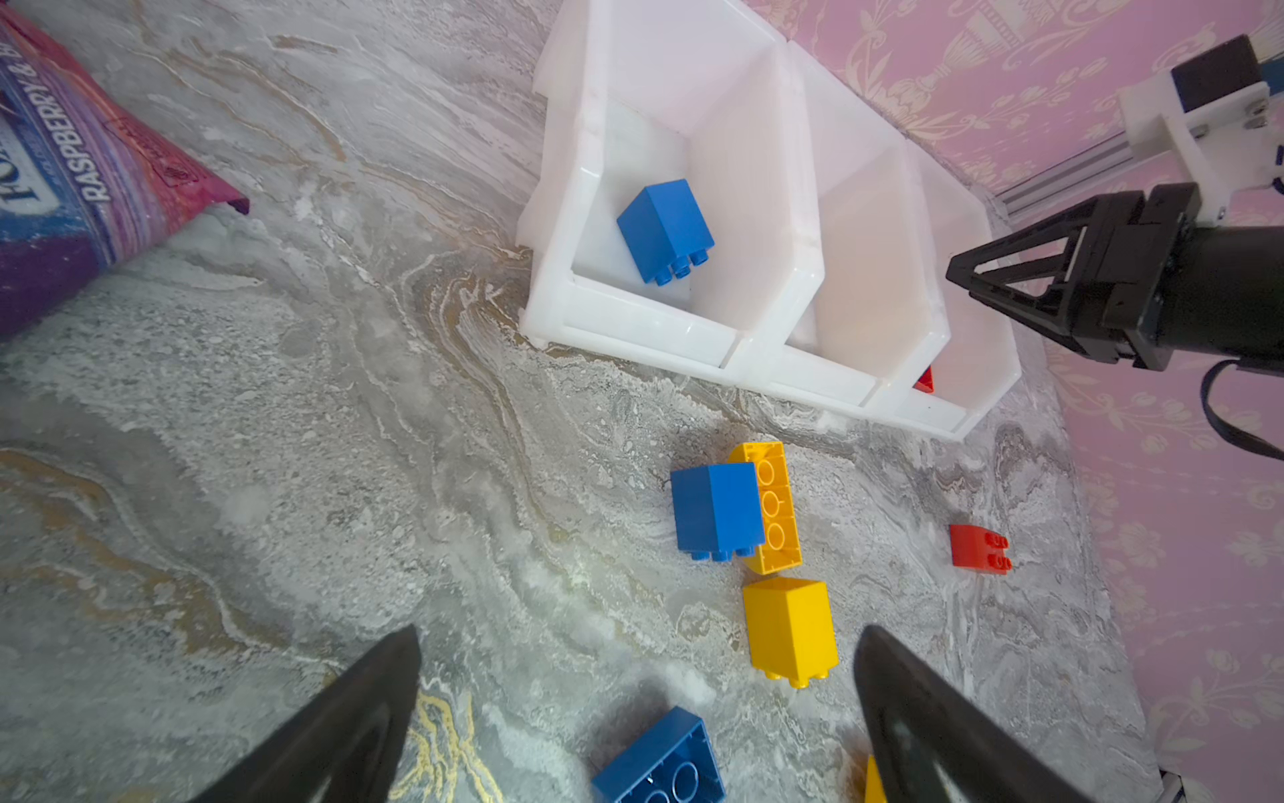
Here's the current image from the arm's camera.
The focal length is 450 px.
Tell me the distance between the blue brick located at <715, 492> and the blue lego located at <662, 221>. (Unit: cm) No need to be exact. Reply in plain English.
The 3D distance between the blue brick located at <715, 492> and the blue lego located at <662, 221> comes to 13cm.
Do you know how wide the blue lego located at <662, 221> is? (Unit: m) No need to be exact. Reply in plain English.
The real width of the blue lego located at <662, 221> is roughly 0.04m.
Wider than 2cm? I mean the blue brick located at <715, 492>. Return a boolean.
true
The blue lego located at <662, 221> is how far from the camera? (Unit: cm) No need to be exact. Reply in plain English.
The depth of the blue lego located at <662, 221> is 23cm.
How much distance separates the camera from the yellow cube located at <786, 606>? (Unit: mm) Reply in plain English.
The yellow cube located at <786, 606> sits 225mm from the camera.
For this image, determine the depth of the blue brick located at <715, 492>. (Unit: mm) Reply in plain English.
Along the camera's viewing axis, the blue brick located at <715, 492> is 216mm out.
